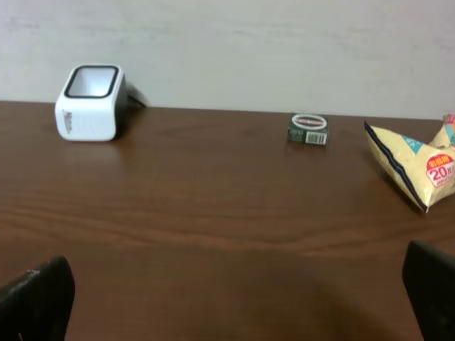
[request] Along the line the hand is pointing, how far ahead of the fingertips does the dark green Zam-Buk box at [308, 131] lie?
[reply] About 408 millimeters.
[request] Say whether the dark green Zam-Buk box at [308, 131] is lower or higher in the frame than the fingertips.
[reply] In the frame, the dark green Zam-Buk box at [308, 131] appears higher than the fingertips.
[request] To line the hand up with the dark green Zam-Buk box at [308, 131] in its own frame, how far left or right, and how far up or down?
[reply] It's 121 millimeters to the right and 99 millimeters down in the gripper's frame.
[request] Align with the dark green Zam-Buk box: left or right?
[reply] I'd say right.
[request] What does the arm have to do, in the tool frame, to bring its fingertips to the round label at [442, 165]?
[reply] The fingertips will meet the round label at [442, 165] after a gripper-frame move of 238 millimeters to the right, 85 millimeters down and 256 millimeters forward.
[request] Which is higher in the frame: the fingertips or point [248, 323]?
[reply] In the frame, the fingertips appear higher than point [248, 323].
